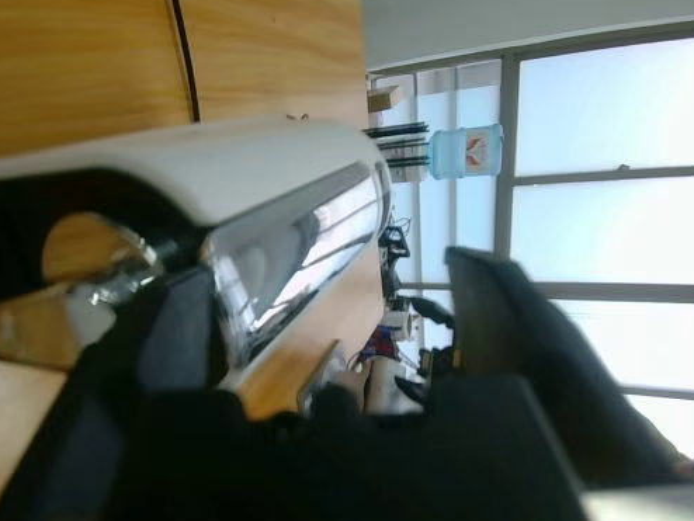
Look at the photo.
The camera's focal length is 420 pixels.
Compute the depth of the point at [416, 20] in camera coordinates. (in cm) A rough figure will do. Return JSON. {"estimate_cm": 208}
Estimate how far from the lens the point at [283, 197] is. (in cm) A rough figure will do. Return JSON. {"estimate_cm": 17}
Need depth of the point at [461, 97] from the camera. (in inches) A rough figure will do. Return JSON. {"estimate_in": 88}
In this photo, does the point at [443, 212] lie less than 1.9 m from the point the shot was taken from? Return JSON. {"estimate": false}
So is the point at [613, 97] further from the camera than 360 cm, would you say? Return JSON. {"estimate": false}
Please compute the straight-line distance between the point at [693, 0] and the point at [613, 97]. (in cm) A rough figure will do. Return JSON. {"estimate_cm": 43}
